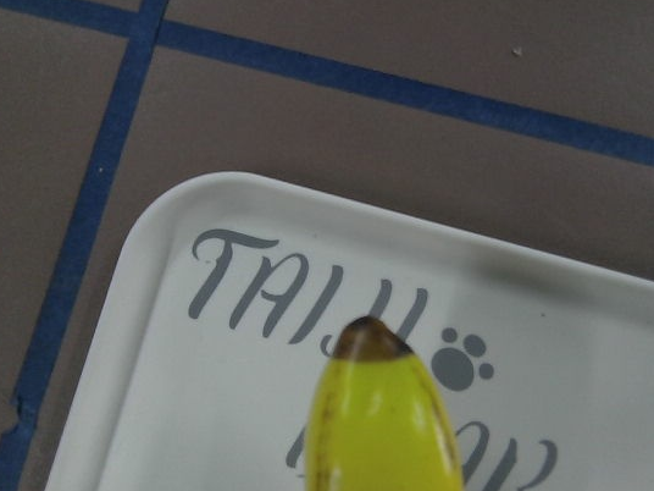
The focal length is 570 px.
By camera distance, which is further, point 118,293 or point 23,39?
point 23,39

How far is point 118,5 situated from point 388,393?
162 millimetres

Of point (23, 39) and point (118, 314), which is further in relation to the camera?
point (23, 39)

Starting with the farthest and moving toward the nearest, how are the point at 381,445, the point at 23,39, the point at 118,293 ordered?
the point at 23,39, the point at 118,293, the point at 381,445

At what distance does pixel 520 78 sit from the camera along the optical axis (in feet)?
0.64

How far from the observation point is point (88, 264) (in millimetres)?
189

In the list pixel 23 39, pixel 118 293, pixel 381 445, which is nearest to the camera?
pixel 381 445

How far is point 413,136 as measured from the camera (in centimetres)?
19.2

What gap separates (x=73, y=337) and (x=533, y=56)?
0.18 meters

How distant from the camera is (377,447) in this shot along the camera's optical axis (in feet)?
0.45

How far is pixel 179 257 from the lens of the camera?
18.5cm

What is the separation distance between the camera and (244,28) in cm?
19.9

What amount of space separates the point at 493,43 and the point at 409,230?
74 millimetres

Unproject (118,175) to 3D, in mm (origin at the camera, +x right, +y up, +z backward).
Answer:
(-70, 24, -193)

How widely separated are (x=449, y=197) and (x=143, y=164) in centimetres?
10.4

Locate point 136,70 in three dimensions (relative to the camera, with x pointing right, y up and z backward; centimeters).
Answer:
(-6.6, 6.1, -19.8)

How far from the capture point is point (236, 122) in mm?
194

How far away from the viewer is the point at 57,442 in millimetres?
181

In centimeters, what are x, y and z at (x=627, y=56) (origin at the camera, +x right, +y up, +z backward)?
(10.4, 6.5, -19.4)

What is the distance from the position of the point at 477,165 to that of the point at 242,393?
0.11 m

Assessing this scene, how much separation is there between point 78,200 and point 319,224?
8.1 cm

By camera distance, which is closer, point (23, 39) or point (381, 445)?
point (381, 445)

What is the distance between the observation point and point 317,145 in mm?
192
